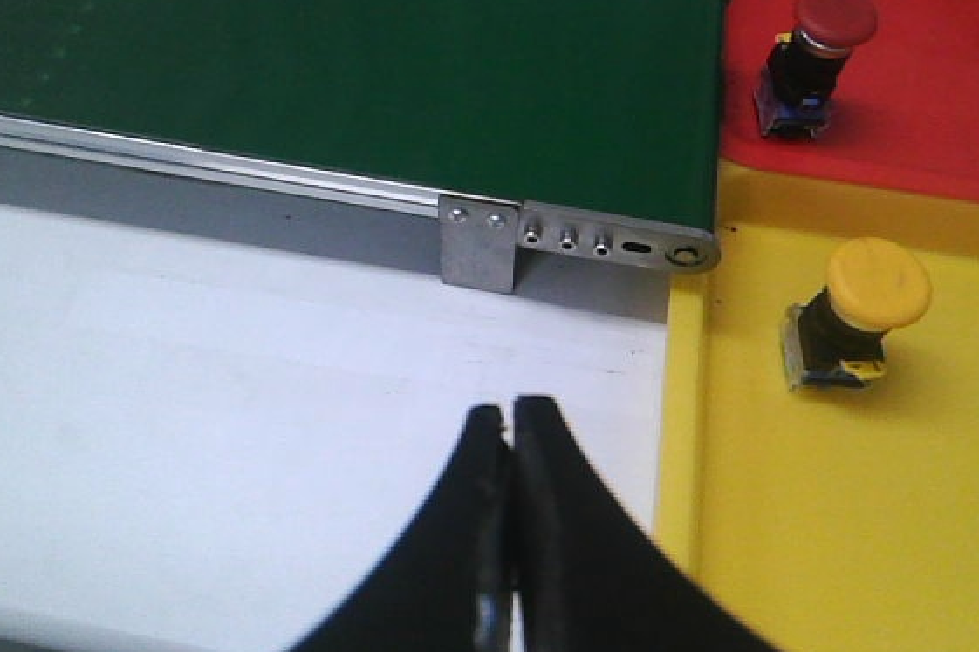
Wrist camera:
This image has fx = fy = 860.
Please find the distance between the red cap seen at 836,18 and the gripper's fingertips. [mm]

~338 millimeters

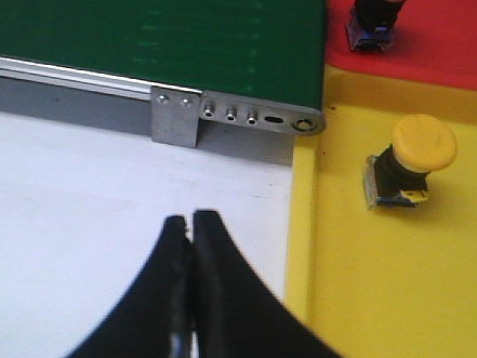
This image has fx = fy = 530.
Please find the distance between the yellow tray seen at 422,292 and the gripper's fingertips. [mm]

~284 millimeters

